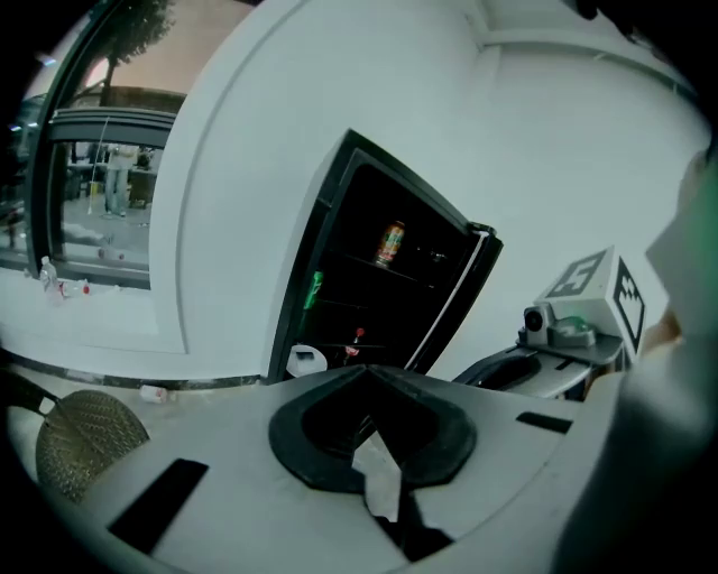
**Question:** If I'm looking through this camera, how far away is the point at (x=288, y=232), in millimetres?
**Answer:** Estimated at 483 mm.

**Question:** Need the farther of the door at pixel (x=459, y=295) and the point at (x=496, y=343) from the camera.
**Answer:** I'd go with the point at (x=496, y=343).

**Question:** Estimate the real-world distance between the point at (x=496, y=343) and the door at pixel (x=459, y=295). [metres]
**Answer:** Estimated: 0.400 m.

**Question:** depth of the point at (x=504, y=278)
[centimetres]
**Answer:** About 55.2 cm.

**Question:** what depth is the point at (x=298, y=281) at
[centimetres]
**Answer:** Roughly 23.9 cm.

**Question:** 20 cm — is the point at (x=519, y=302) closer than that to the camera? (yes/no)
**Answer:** No.

